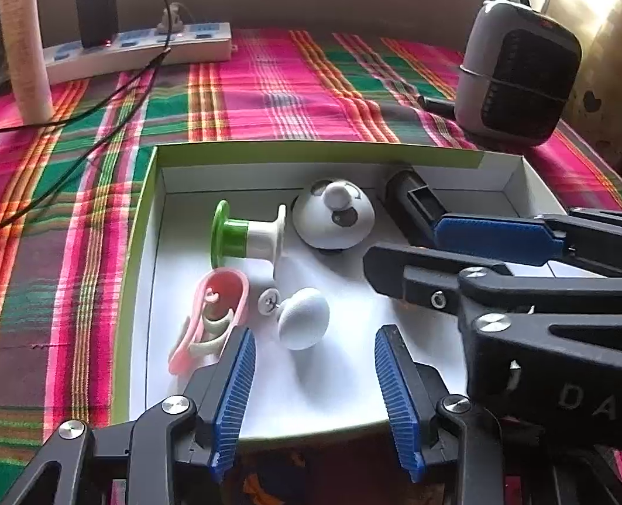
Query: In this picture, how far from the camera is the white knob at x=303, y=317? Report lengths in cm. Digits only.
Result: 13.6
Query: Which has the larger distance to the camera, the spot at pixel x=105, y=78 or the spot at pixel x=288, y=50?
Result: spot at pixel x=288, y=50
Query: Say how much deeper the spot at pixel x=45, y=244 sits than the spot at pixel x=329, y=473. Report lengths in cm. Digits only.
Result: 4.5
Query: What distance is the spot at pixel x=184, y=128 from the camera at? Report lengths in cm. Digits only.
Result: 24.2
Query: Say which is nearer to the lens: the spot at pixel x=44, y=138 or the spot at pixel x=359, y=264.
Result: spot at pixel x=359, y=264
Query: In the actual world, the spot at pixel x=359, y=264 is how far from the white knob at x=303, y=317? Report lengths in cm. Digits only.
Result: 5.8
